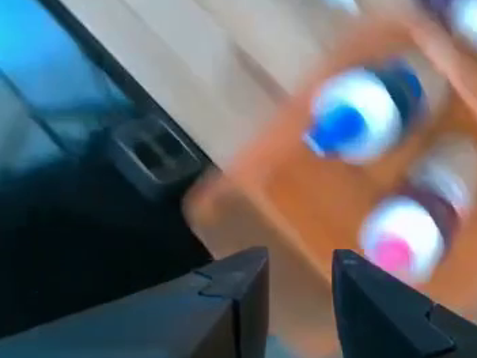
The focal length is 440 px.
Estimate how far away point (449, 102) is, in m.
0.230
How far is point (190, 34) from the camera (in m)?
0.318
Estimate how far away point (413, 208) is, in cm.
17.0
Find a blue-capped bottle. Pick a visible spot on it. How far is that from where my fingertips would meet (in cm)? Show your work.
Where the fingertips would meet: pixel (307, 264), depth ≈ 10.9 cm
Blue-capped bottle: pixel (368, 102), depth ≈ 16.3 cm
Forward = object depth - fingertip depth = 16.3 - 10.9 = 5.4 cm
Right of the fingertips ≈ 2.8 cm
Down from the fingertips ≈ -5.0 cm
Total distance = √(forward² + right² + down²) = √(5.4² + 2.8² + (-5.0)²) = 7.9 cm
